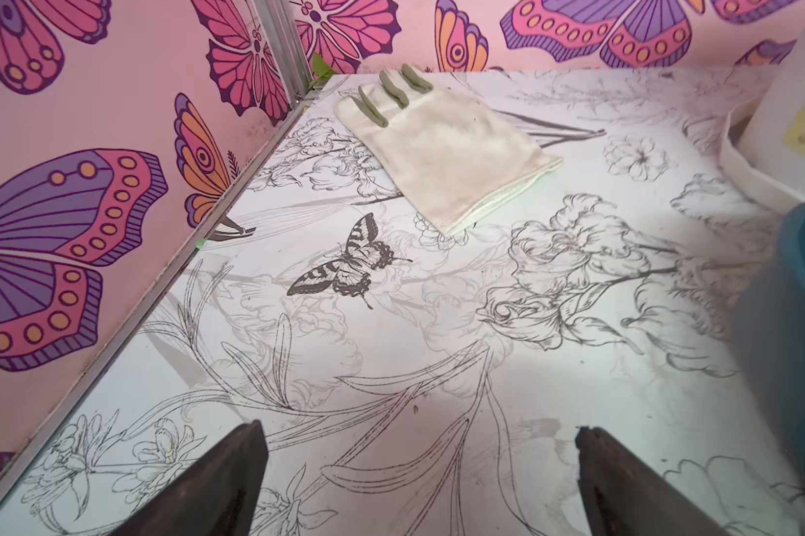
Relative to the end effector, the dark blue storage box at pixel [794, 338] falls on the right.
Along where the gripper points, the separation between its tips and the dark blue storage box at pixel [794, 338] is 1.8 in.
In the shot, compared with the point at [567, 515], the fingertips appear higher.
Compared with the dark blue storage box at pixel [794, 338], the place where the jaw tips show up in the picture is lower.
